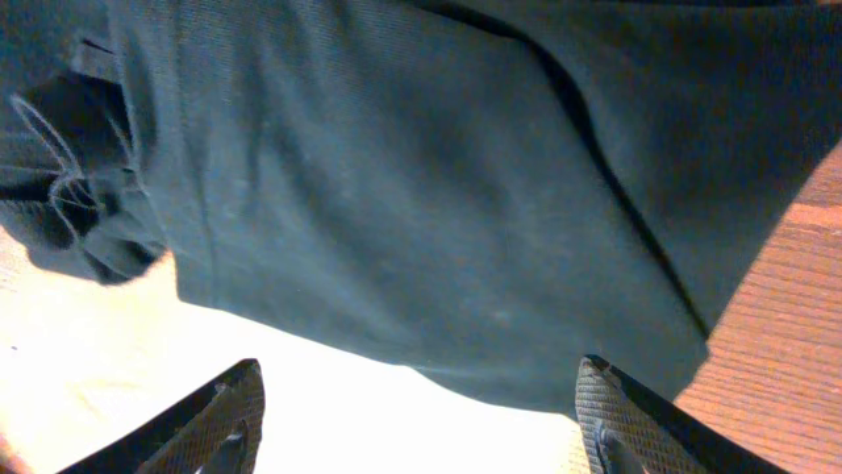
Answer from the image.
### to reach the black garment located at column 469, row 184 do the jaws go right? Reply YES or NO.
YES

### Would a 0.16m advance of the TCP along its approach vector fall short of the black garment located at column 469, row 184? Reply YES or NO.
NO

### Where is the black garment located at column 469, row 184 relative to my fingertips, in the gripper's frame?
0.018m right; 0.023m up; 0.077m forward

